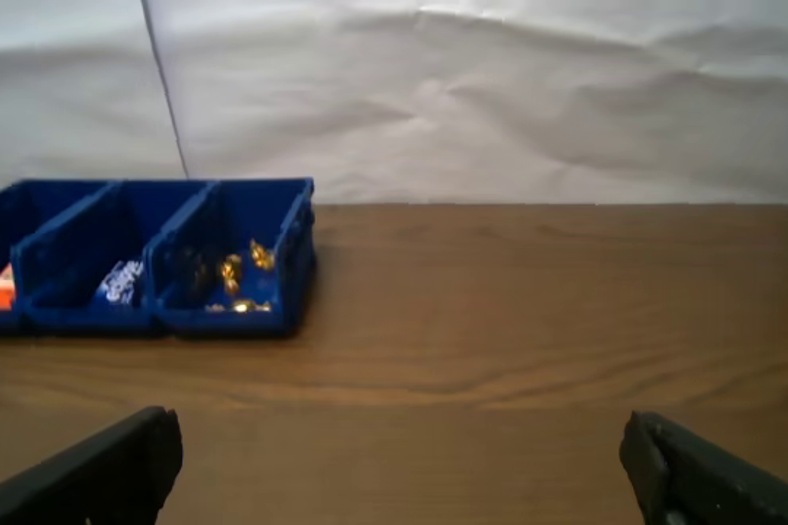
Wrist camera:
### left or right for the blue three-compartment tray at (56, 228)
Left

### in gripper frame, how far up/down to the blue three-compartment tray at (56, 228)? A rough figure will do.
8 centimetres down

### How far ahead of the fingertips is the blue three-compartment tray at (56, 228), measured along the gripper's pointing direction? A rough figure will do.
About 27 centimetres

